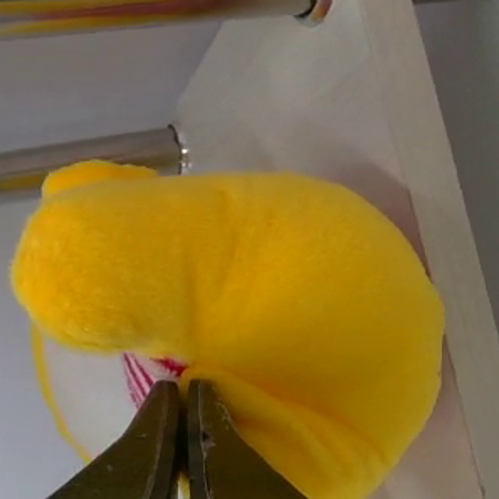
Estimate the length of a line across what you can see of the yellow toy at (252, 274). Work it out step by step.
Real size ≈ 5.3 cm
Edges: (188, 380), (311, 178)
Size in the image = √((311 - 188)² + (380 - 178)²) = 237 px
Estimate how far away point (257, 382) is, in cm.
13.5
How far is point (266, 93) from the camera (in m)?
0.221
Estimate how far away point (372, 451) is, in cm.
14.3
